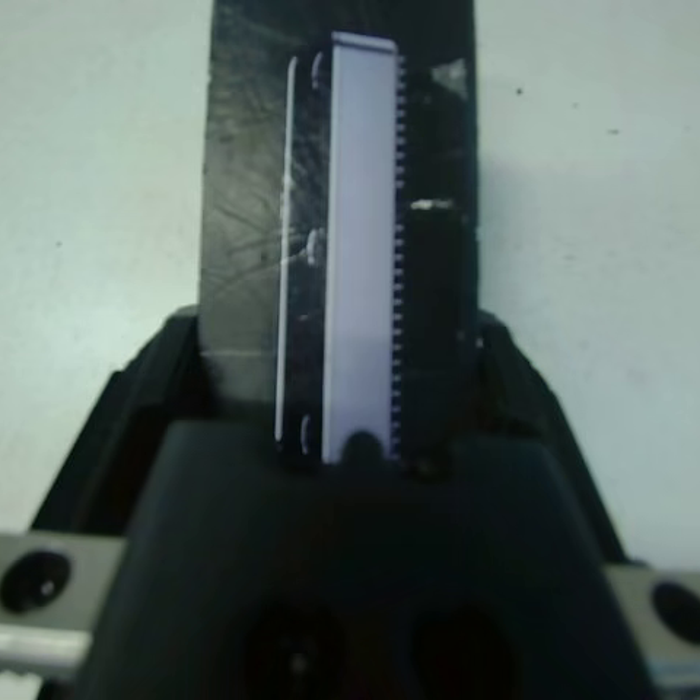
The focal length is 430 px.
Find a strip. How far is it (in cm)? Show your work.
Location: (363, 248)
Opposite edges: (328, 246), (395, 248)
Apparent size = √((395 − 328)² + (248 − 246)²) = 67 px
True size ≈ 1.4 cm
Depth = focal length × true size ÷ apparent size = 430 × 1.4 ÷ 67 = 9.0 cm
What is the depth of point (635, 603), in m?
0.049
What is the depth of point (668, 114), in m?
0.129
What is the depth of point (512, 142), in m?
0.125
